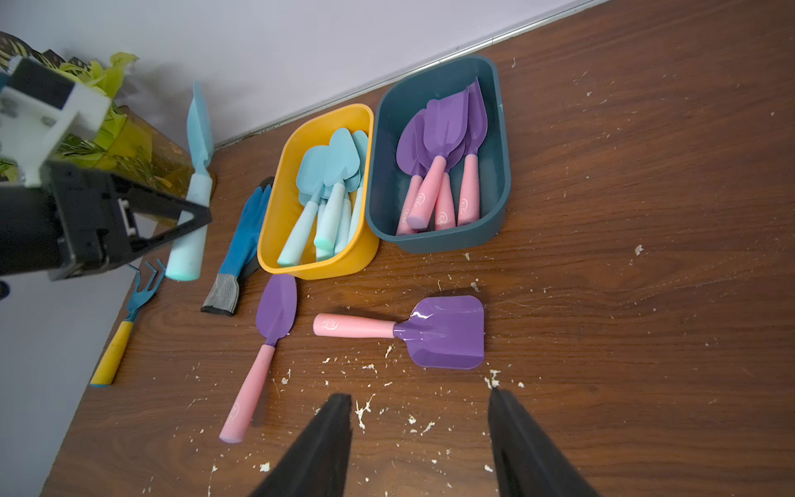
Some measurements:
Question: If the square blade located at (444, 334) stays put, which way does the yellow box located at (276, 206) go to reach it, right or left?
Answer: Right.

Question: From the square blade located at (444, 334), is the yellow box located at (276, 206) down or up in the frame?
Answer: Up.

